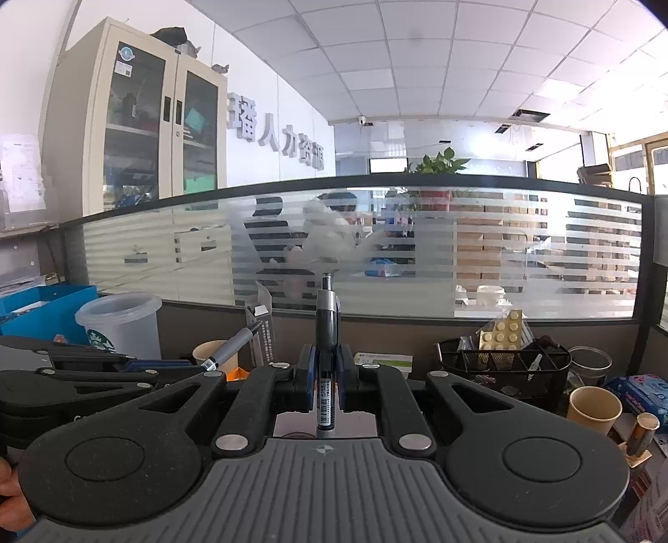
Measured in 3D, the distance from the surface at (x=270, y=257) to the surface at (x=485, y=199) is 357 millimeters.
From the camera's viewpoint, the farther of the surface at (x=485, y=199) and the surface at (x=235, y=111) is the surface at (x=235, y=111).
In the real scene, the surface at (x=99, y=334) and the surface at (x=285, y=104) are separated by 3321 millimeters, point to point.
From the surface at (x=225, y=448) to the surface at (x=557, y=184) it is 515 millimeters.
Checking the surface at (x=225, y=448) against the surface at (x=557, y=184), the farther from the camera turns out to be the surface at (x=557, y=184).
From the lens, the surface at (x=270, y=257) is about 524 millimeters away.
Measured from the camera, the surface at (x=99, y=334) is 390 millimeters away.
